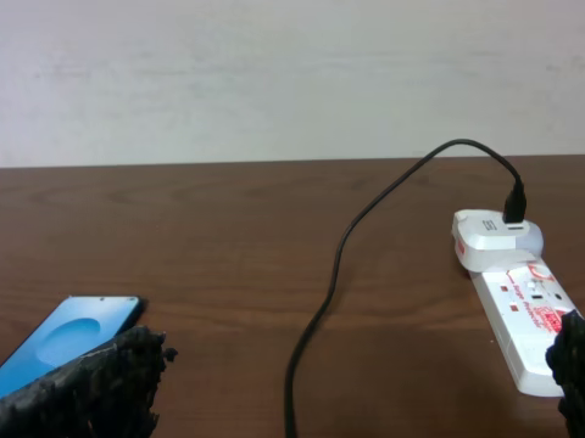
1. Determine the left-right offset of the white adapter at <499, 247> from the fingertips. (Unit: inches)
From here, 4.9 inches to the right.
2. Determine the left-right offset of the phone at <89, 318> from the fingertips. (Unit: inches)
From here, 8.5 inches to the left.
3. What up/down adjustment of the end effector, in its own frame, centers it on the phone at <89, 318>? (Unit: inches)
It's 5.5 inches down in the gripper's frame.
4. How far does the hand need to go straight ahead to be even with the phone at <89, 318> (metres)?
I'd say 0.188 metres.
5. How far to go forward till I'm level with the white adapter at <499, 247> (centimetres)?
The white adapter at <499, 247>: 21.5 centimetres.
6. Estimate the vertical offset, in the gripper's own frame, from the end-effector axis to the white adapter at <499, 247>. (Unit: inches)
Move 3.4 inches down.
